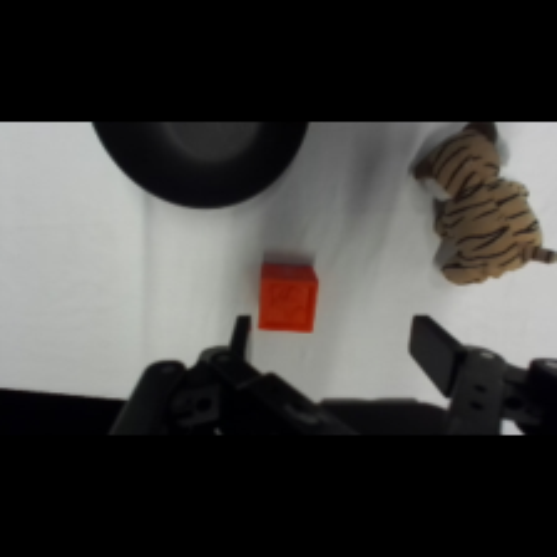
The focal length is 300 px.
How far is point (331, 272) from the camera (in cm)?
33.8
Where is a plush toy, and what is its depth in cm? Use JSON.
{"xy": [478, 205], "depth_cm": 25.3}
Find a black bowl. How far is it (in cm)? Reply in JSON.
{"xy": [200, 160], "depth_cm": 29.6}
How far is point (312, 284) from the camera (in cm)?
29.0
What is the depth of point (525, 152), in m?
0.30
